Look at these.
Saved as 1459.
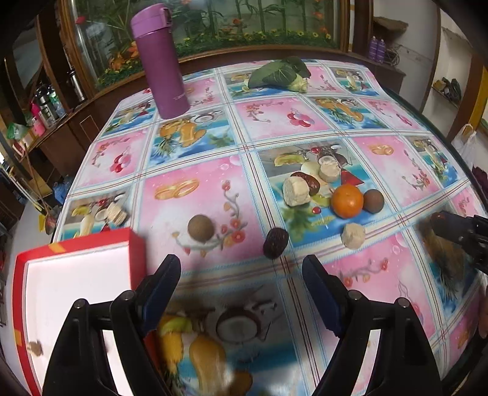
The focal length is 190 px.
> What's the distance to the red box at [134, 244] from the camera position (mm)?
140
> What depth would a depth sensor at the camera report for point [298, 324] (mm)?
117
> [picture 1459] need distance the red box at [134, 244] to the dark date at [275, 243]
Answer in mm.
118
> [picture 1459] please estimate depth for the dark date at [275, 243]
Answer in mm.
144
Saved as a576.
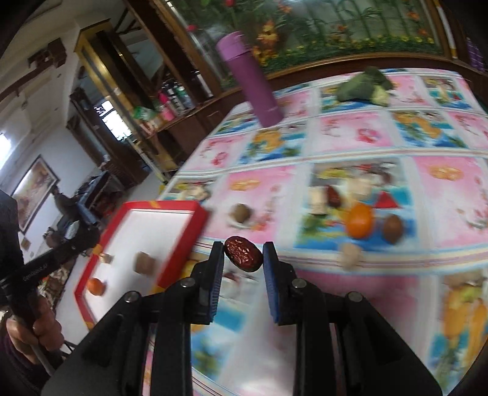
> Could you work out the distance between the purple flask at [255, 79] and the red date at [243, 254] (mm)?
348
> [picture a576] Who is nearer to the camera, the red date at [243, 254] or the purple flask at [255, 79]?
red date
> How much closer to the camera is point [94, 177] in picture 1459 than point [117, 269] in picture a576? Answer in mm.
41
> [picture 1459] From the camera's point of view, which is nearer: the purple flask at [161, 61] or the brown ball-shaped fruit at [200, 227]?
brown ball-shaped fruit
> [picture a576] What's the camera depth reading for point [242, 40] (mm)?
261
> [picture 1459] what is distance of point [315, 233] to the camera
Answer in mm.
158
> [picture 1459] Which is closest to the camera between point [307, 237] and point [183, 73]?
point [307, 237]
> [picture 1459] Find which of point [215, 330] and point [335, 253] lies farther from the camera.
point [335, 253]
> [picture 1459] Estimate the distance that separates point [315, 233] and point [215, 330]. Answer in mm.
116
